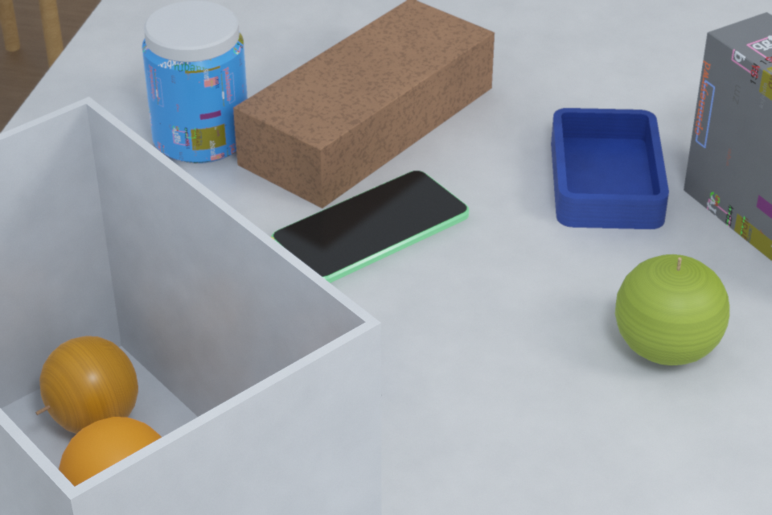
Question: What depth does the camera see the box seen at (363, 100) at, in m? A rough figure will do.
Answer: ~1.3m

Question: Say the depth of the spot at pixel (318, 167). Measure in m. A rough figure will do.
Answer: ~1.3m

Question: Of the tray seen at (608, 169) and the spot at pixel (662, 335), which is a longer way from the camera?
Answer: the tray seen at (608, 169)

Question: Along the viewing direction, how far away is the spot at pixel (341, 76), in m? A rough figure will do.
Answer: ~1.4m

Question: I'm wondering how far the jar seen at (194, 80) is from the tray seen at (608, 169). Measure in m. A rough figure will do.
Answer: ~0.4m

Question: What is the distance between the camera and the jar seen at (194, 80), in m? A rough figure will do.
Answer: ~1.3m

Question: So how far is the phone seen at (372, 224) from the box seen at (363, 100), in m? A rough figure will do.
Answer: ~0.1m

